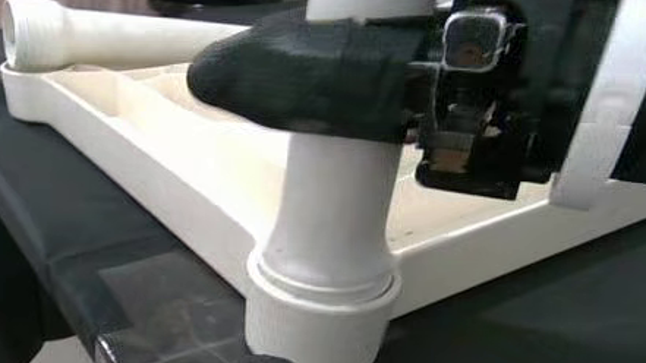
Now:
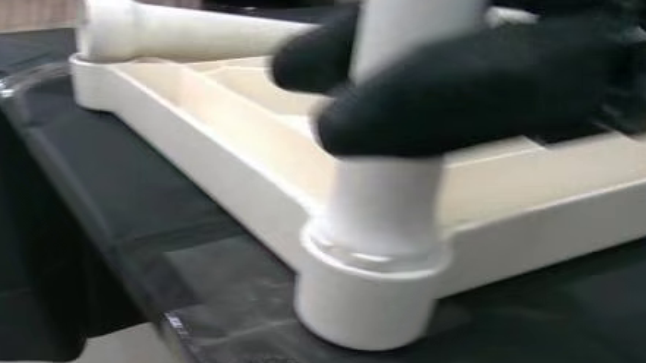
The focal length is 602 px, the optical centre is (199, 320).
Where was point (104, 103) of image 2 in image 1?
[37, 114]
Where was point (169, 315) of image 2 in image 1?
[101, 338]
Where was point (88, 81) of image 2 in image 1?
[19, 91]
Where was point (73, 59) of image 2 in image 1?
[3, 68]
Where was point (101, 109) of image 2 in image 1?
[34, 120]
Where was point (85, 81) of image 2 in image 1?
[16, 91]
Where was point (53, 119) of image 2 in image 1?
out of view
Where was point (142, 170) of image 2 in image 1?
[79, 182]
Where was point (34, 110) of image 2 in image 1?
out of view
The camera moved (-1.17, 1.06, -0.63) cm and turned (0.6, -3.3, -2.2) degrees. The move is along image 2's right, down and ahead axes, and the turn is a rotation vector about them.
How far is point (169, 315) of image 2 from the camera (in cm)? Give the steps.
In image 1: (101, 338)
Lens distortion: small
Corrected for the turn = (101, 338) rotated by (-0.6, 3.3, 2.2) degrees = (136, 341)
Disparity in x = 136 - 169 = -33 px
Pixels from centre = 136 - 199 = -63 px
Depth = (focal length * move right - pixels from centre * move ahead) / disparity = (602 * (-1.17) - (-63) * (-0.63)) / (-33) = (-704.34 - 39.69) / (-33) = -744.03 / (-33) = 22.5 cm
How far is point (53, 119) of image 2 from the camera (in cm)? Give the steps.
In image 1: out of view, so can't triangulate
Depth by eye: about 41.3 cm
